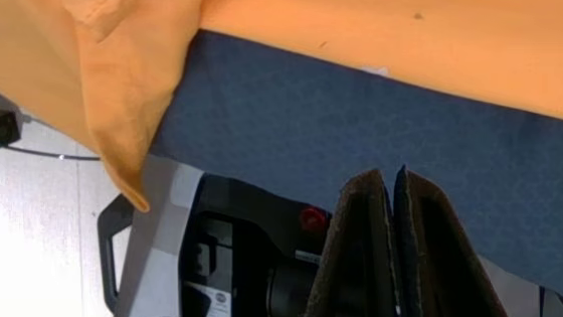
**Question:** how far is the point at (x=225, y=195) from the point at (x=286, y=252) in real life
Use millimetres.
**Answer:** about 88 mm

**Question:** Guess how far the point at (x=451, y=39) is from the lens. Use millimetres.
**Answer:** about 203 mm

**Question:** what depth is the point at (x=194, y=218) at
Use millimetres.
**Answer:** about 735 mm

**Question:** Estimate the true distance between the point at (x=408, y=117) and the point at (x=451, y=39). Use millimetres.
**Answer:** about 42 mm

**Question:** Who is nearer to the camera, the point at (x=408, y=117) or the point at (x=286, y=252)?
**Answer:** the point at (x=408, y=117)

